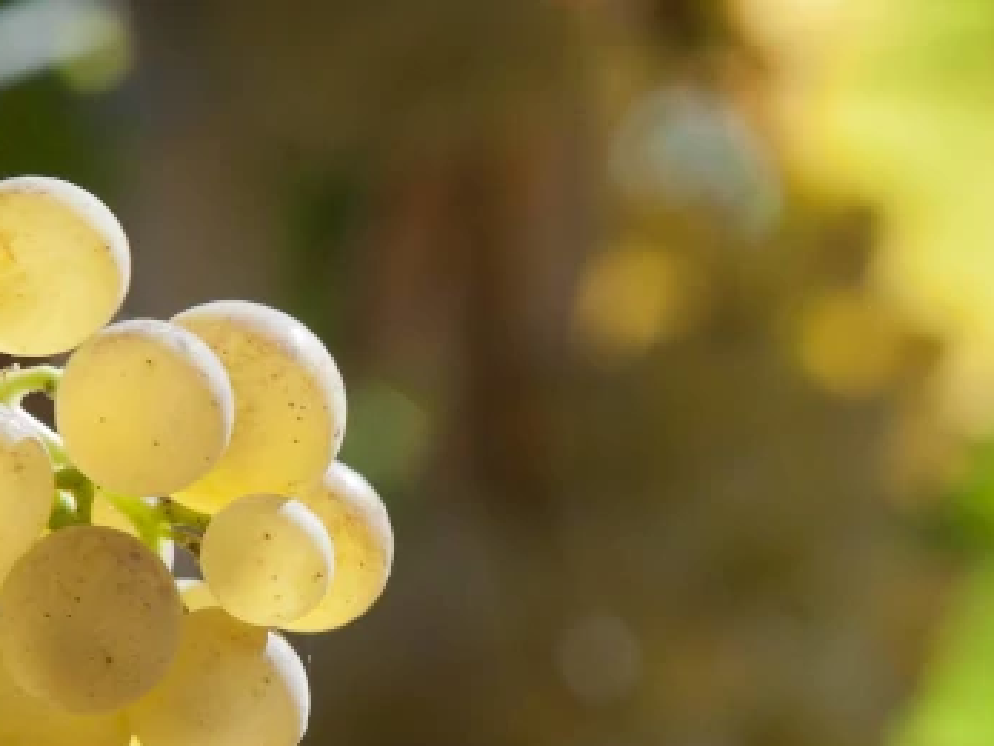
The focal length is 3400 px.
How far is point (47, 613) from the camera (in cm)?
25.5
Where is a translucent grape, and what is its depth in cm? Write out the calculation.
Pixel: (269, 401)
Edges: (264, 307), (272, 490)
Apparent size = sqrt((272 - 264)^2 + (490 - 307)^2) = 183 px
Real size ≈ 1.4 cm
Distance = focal length * real size / apparent size = 3400 * 1.4 / 183 = 26.0 cm
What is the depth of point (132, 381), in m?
0.258
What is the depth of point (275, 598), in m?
0.264
